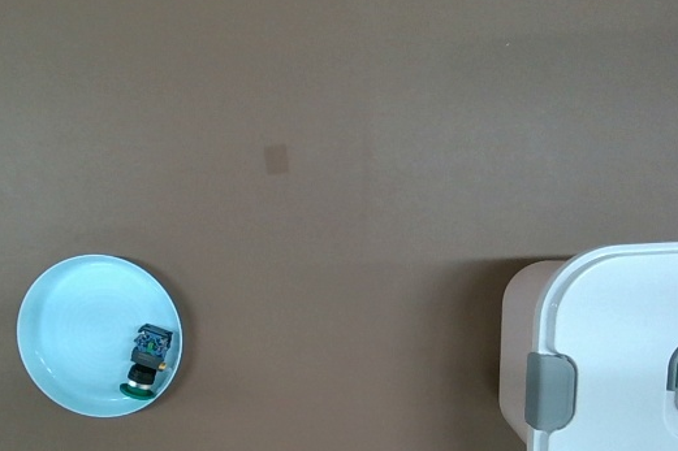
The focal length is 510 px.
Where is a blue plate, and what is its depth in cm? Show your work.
Location: (85, 308)
Edge pixels: (17, 335), (181, 335)
Apparent size = 181 − 17 = 164 px
True size ≈ 18.3 cm
Depth = focal length × true size / apparent size = 510 × 18.3 / 164 = 56.9 cm
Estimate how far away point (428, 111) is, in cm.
52.6
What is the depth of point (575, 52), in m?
0.513
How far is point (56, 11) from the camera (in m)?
0.521
